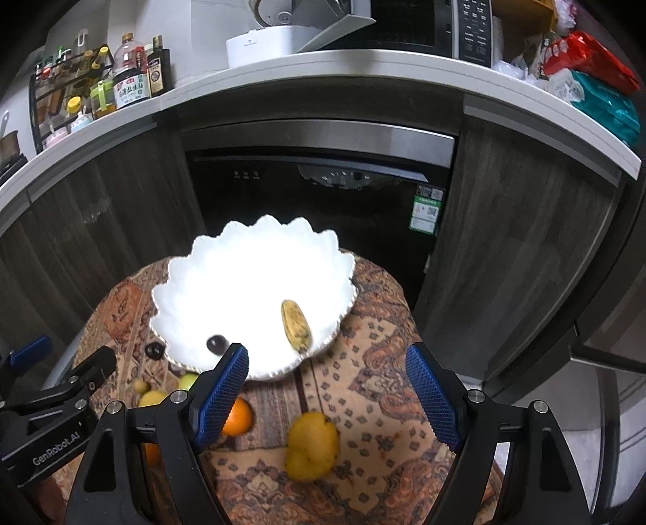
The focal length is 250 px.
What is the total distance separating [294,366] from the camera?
22.9 centimetres

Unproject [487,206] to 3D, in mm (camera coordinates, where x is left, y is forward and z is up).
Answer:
(-259, 328, 114)

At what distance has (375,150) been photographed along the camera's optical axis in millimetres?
348

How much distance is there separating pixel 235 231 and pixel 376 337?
28.5 centimetres

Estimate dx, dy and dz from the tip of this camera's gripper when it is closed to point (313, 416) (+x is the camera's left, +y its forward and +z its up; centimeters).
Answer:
(1.3, 8.7, -9.8)

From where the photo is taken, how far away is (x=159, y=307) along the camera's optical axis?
0.935 ft

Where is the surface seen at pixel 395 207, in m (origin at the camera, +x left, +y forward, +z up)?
(-0.120, 0.404, 0.120)

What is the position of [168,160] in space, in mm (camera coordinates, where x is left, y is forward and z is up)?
(407, 500, 305)

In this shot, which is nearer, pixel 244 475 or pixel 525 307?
pixel 244 475

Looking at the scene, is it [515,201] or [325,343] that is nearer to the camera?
[325,343]

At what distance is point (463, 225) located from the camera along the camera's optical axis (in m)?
0.369

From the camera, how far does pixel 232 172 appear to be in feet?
1.605

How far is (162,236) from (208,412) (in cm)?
66.2

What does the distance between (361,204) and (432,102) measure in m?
0.220

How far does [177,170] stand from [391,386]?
687mm

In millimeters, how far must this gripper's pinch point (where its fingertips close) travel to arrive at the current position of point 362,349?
190

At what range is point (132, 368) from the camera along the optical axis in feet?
0.900

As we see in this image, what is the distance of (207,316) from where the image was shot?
340 mm

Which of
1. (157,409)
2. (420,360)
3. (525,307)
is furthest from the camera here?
(525,307)

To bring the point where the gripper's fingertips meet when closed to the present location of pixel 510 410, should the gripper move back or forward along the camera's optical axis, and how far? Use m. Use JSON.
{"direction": "back", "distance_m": 0.069}

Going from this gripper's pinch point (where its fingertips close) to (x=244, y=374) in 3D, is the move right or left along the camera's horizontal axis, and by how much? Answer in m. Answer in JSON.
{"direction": "left", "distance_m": 0.038}

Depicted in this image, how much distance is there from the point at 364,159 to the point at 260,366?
0.345m

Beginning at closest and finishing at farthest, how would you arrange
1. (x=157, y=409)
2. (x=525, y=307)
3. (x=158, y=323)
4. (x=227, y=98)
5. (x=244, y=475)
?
(x=157, y=409), (x=244, y=475), (x=158, y=323), (x=227, y=98), (x=525, y=307)

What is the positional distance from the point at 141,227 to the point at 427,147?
64.2cm

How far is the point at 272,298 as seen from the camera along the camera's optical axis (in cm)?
36.5

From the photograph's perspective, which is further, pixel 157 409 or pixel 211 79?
pixel 211 79

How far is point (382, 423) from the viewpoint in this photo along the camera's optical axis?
23.5 centimetres
